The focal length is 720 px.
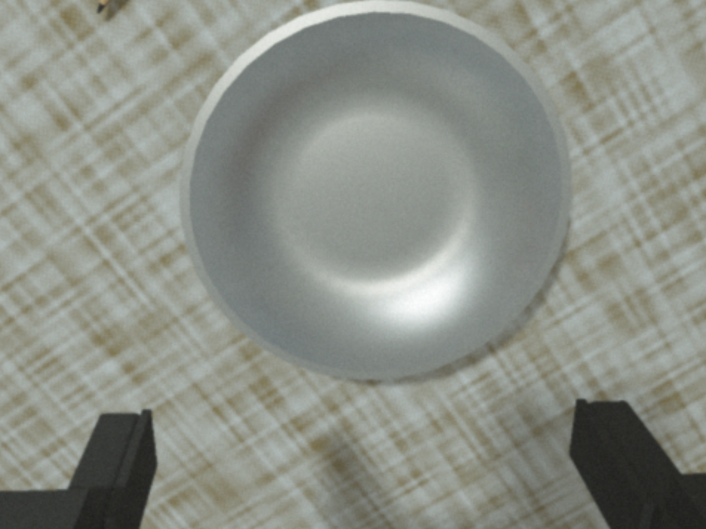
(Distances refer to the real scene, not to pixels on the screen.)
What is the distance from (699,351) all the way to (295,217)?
0.154 m

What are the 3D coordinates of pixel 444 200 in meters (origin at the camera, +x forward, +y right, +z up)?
(0.235, 0.030, 0.021)

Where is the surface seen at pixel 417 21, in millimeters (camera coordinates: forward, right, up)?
(199, 18, 68)

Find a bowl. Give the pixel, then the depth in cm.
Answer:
(375, 190), 23.3 cm

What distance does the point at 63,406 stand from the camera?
25.7 centimetres

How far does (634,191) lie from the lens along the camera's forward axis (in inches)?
9.57

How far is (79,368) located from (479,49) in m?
0.172

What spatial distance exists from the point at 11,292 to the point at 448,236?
15.0 cm

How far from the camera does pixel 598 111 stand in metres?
0.233

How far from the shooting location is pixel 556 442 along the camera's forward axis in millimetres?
276

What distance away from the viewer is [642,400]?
0.272 meters

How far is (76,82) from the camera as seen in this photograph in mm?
218

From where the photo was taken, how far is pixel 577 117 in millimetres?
233

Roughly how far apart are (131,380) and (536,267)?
0.145m

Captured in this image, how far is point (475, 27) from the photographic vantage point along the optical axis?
0.651ft
